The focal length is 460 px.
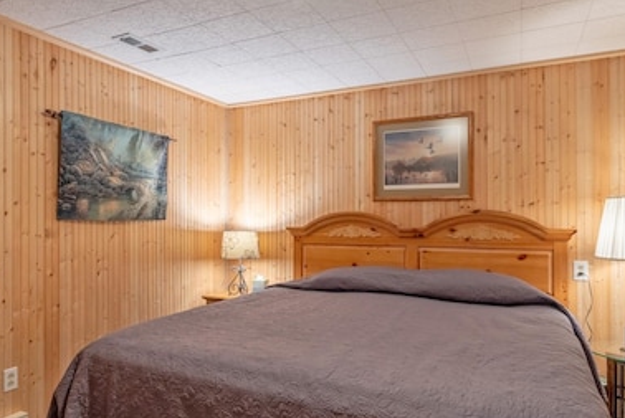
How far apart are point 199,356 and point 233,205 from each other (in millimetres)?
2730

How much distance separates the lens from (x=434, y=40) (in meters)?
2.83

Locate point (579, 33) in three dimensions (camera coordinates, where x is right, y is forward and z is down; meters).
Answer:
(1.55, 2.76, -1.02)

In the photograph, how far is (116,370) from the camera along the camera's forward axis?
1.69 metres

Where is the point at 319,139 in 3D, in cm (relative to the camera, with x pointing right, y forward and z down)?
(6, 391, -58)

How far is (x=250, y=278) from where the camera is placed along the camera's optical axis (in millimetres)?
4159

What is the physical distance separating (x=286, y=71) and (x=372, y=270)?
5.09ft

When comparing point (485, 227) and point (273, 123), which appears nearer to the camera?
point (485, 227)

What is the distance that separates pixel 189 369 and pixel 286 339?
1.36 feet

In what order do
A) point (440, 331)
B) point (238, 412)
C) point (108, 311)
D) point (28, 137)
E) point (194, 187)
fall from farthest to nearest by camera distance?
point (194, 187), point (108, 311), point (28, 137), point (440, 331), point (238, 412)

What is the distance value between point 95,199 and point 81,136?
1.34ft

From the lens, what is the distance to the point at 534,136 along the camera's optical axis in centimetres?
323

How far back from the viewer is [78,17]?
97.1 inches

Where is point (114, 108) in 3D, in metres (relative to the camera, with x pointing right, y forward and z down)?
(-1.38, 3.17, -0.70)

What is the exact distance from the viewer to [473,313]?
236cm

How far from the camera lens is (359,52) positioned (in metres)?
3.00

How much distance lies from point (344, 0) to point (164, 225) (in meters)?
2.17

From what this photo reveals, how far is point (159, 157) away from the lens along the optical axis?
3485 mm

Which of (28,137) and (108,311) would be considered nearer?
(28,137)

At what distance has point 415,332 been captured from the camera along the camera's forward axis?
76.4 inches

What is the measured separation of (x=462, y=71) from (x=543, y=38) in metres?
0.65

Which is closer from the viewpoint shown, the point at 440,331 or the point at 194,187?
the point at 440,331

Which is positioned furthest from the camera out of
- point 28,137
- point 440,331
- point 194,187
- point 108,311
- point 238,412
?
point 194,187
